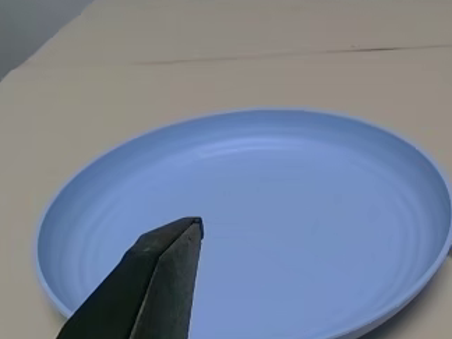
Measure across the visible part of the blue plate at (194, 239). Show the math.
True size ≈ 18.2 cm
Endpoints: (36, 239), (451, 239)
Size in the image = 451 − 36 = 415 px
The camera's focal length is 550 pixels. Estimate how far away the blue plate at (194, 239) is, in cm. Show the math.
Depth = focal length × true size ÷ size in the image = 550 × 18.2 ÷ 415 = 24.1 cm
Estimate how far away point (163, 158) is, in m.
0.323
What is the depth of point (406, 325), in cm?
22.0
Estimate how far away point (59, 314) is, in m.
0.235
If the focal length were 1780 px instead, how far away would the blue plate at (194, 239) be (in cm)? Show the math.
Depth = focal length × true size ÷ size in the image = 1780 × 18.2 ÷ 415 = 78.1 cm
